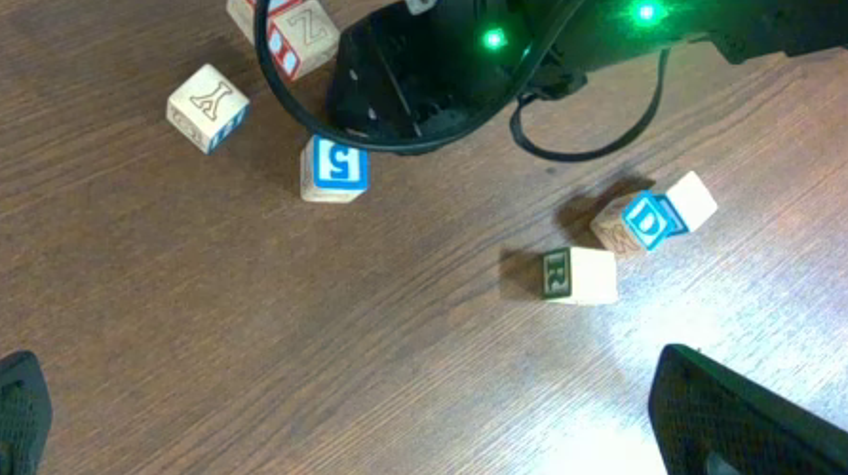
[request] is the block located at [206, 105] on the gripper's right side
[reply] no
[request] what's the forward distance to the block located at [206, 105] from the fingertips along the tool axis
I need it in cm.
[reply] 22.8 centimeters
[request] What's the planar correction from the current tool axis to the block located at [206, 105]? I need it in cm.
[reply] 7.5 centimeters left / 4.0 centimeters down
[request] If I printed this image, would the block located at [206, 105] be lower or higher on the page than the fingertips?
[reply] higher
